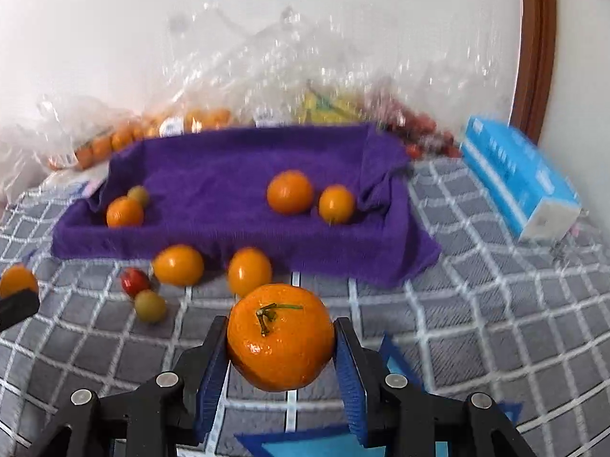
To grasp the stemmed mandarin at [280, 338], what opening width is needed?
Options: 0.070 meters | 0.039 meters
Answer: 0.039 meters
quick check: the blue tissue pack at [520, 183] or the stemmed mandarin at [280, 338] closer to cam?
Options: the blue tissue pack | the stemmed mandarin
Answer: the stemmed mandarin
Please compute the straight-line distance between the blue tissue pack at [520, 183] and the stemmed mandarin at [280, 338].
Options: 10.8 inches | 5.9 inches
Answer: 10.8 inches
